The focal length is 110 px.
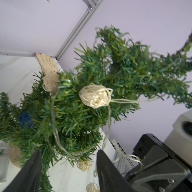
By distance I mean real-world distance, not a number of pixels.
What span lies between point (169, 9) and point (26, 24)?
0.63m

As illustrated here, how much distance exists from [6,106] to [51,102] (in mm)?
142

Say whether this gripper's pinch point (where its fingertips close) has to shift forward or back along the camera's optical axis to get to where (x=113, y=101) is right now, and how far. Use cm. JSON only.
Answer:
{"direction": "forward", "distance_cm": 6.3}

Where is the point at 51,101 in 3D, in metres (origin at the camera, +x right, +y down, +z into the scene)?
(-0.053, 0.006, 0.120)

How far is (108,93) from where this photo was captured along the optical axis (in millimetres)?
126

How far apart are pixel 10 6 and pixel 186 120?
553mm

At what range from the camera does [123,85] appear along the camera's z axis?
0.468 ft

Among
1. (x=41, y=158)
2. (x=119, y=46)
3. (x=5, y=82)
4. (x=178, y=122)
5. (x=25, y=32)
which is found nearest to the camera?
(x=41, y=158)

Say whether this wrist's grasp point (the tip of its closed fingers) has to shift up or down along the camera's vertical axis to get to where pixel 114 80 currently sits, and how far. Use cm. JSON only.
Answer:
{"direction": "up", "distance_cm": 6.7}

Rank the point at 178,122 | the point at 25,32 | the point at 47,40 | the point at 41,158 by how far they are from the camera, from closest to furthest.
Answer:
1. the point at 41,158
2. the point at 178,122
3. the point at 25,32
4. the point at 47,40

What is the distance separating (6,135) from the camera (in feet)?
0.48

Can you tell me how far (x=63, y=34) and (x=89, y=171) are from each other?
709 millimetres

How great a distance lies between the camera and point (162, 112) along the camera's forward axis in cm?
66.5

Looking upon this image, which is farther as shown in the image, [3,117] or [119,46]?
[3,117]

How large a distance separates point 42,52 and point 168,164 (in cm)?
71.5

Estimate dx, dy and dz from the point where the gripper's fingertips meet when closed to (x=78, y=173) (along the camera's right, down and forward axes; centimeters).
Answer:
(-5.0, 24.0, 33.5)

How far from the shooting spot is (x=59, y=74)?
122 mm

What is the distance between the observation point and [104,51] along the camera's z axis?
0.12m

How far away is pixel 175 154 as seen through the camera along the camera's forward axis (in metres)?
0.21

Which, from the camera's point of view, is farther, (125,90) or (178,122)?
(178,122)

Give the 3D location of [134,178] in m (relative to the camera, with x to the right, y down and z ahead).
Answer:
(0.054, 0.112, 0.176)

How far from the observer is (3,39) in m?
0.38

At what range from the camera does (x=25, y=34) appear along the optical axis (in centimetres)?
44.0

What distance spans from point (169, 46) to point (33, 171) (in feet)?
2.25

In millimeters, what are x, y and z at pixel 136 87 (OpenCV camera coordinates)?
(49, -10, 152)

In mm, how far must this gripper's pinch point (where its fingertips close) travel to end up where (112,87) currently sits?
92
